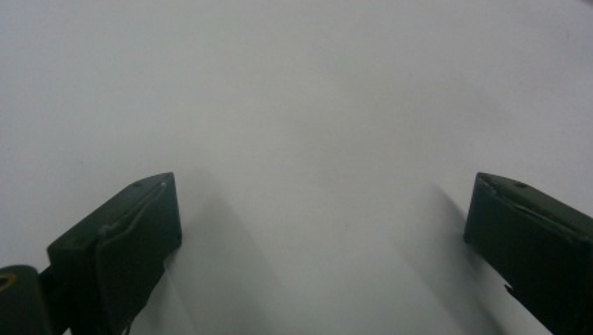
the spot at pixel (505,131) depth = 0.122 m.
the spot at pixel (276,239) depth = 0.104 m.
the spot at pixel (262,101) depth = 0.127 m.
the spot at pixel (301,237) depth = 0.104 m.
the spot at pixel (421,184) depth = 0.112 m.
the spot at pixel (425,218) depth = 0.107 m.
